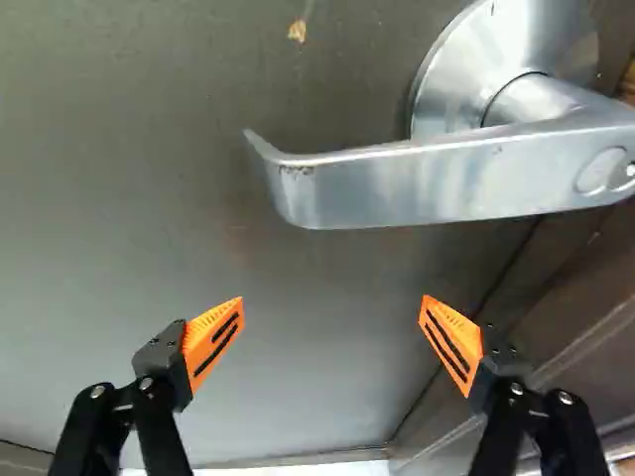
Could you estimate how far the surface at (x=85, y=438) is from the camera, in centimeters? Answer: 7.9cm
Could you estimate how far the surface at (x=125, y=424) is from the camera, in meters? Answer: 0.101m
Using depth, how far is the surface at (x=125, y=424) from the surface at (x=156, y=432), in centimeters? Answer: 3.5cm
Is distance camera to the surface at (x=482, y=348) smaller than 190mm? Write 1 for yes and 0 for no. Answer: 1
